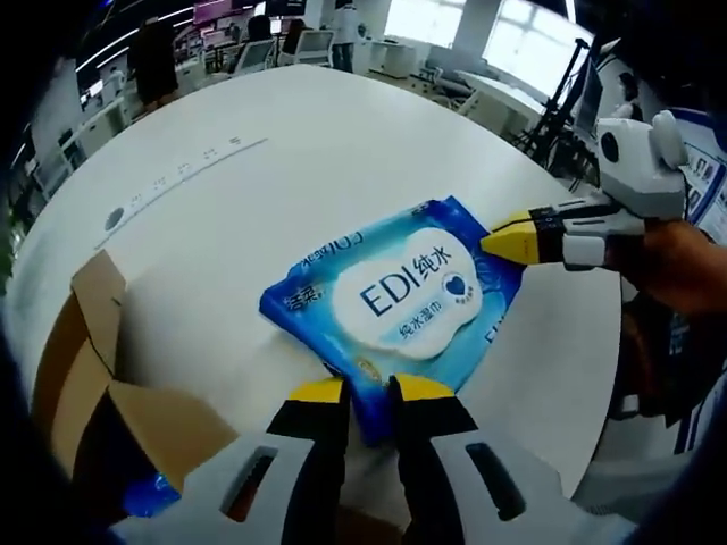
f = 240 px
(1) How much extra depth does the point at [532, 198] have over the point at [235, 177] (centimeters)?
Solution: 7.8 cm
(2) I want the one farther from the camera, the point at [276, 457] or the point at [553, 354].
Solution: The point at [553, 354]
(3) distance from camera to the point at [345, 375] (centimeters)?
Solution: 10.5 cm
